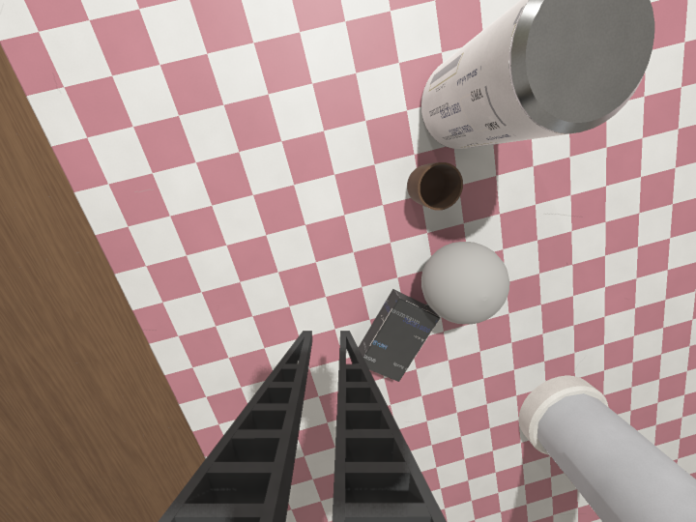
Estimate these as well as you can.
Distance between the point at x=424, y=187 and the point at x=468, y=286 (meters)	0.09
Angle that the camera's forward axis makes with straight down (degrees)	17
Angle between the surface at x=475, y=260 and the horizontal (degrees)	50
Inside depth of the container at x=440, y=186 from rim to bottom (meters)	0.03
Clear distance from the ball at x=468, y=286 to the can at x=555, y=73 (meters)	0.07
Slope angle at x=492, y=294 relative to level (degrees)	11
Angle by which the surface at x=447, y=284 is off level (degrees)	50
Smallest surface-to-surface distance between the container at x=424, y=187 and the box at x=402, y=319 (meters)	0.08
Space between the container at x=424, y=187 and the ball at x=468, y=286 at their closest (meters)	0.03
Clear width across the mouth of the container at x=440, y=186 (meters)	0.03
